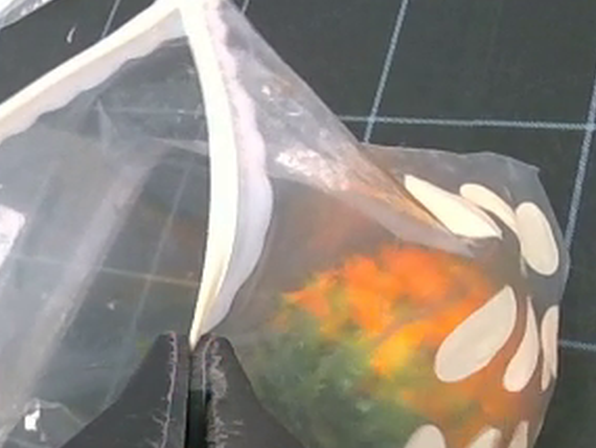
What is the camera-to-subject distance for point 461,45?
453 mm

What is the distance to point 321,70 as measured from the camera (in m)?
0.478

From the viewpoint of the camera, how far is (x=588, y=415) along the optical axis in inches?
13.80

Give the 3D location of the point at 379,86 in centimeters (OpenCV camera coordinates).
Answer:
(4.3, -7.4, 45.9)

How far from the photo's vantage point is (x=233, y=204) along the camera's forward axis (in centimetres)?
14.1

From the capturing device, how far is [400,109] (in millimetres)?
448

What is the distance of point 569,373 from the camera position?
14.16 inches

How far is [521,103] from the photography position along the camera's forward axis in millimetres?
425

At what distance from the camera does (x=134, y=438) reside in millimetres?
92

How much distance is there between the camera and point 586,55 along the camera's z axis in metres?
0.425
